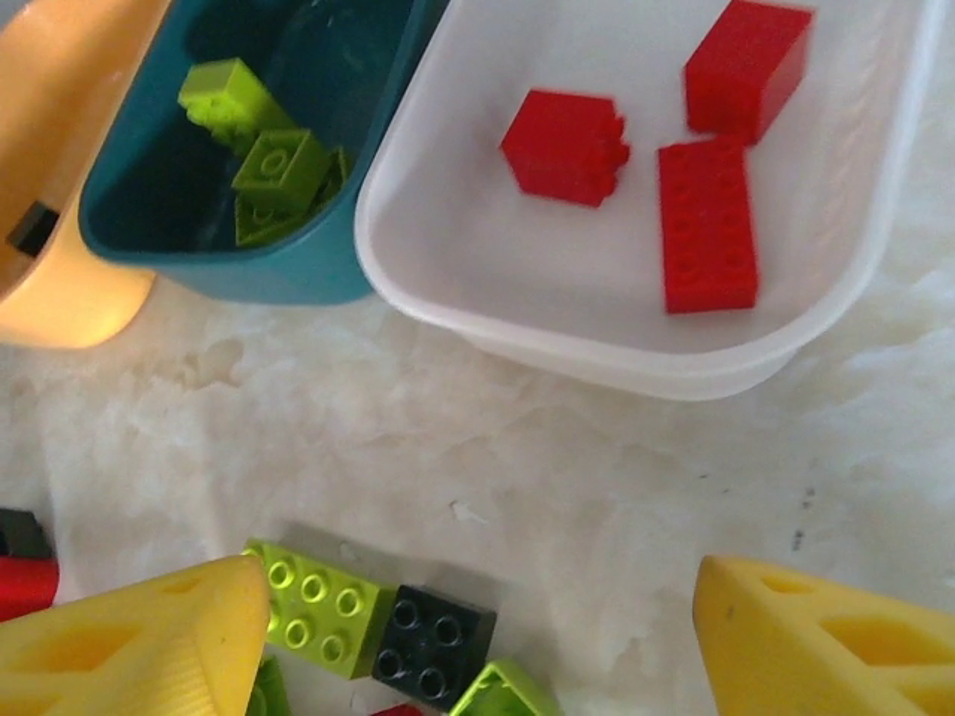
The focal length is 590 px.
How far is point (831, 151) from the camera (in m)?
0.22
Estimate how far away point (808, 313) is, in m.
0.14
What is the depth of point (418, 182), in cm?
23.3
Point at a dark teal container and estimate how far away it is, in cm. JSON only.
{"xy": [336, 60], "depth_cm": 35.0}
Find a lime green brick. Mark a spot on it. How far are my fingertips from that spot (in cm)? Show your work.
Where the fingertips would meet: pixel (481, 586), depth ~ 9.3 cm
Lime green brick: pixel (279, 178), depth ~ 26.5 cm
Ahead = object depth - fingertip depth = 26.5 - 9.3 = 17.2 cm
Right of the fingertips ~ -9.0 cm
Down from the fingertips ~ -12.0 cm
Distance = sqrt(ahead**2 + right**2 + down**2) = sqrt(17.2**2 + (-9.0)**2 + (-12.0)**2) = 22.8 cm
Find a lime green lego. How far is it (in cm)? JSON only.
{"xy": [330, 612], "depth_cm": 20.8}
